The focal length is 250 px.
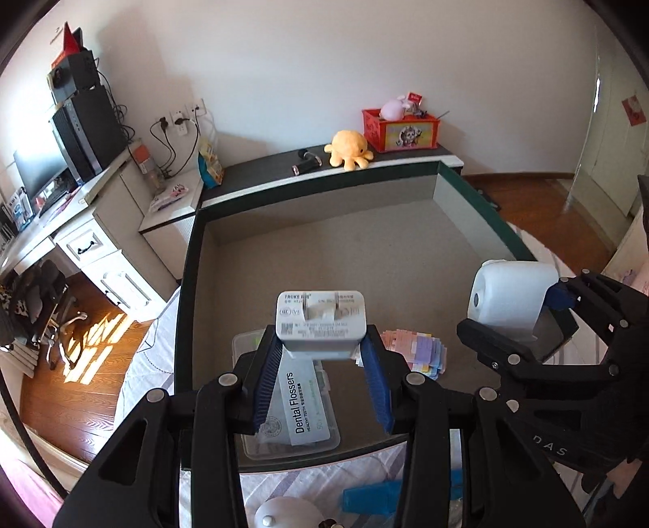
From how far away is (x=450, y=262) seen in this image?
226mm

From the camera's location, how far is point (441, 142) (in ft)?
4.108

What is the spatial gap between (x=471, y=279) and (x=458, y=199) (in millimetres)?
91

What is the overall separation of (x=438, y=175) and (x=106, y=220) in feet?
3.252

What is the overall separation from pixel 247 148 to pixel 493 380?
125.7 centimetres

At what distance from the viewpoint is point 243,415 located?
6.3 centimetres

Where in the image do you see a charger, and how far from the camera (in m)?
(321, 321), 0.107 m

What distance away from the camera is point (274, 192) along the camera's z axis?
9.59 inches

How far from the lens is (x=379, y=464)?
0.419ft

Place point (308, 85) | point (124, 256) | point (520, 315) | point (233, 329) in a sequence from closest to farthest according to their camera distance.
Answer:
point (520, 315) → point (233, 329) → point (124, 256) → point (308, 85)

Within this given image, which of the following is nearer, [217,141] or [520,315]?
[520,315]

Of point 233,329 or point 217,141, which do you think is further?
point 217,141

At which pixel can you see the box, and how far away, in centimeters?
[446, 191], 25.5 centimeters

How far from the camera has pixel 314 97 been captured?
0.970 m

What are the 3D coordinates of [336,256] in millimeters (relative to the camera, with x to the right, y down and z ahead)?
(17, -11, 246)

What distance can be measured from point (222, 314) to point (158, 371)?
8.7 cm

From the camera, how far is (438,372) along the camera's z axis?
127 millimetres

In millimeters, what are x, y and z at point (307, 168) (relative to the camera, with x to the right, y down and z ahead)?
(-44, -396, 951)

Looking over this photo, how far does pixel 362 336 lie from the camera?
0.104 meters
